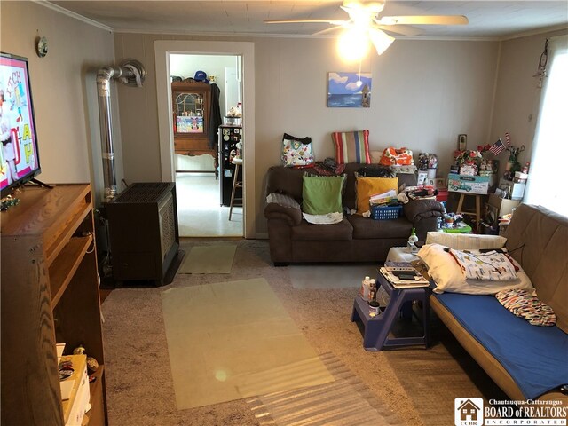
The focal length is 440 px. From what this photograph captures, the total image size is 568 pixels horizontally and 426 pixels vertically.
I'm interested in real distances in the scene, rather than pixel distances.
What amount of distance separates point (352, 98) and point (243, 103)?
1.16 m

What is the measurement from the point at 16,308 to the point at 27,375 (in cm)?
20

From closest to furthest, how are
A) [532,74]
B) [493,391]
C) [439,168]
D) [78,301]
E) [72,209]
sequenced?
[72,209] < [78,301] < [493,391] < [532,74] < [439,168]

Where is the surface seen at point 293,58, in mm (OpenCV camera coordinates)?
(97, -1609, 4609)

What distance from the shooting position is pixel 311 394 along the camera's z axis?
243 centimetres

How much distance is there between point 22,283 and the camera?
119 cm

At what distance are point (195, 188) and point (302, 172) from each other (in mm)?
3325

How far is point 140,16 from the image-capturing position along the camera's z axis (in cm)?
365

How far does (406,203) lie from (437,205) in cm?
28

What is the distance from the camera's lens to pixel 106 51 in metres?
4.30

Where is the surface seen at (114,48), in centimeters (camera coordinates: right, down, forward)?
(-170, -165, 446)

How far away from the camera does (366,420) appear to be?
2252 mm

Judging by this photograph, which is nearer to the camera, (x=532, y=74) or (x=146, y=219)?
(x=146, y=219)

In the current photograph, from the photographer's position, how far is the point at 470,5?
3.01 m

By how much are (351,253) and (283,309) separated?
3.56ft

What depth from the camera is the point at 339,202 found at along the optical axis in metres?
4.48

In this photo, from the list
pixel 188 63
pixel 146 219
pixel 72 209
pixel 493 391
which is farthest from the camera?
pixel 188 63

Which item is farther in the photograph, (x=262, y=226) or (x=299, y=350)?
(x=262, y=226)

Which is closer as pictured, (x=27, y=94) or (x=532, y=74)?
(x=27, y=94)

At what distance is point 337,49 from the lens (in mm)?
4637

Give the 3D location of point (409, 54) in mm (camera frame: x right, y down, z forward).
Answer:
(1332, -1681, 4707)

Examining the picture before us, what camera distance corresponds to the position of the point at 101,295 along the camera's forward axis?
356cm

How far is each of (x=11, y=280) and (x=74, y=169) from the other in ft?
8.24
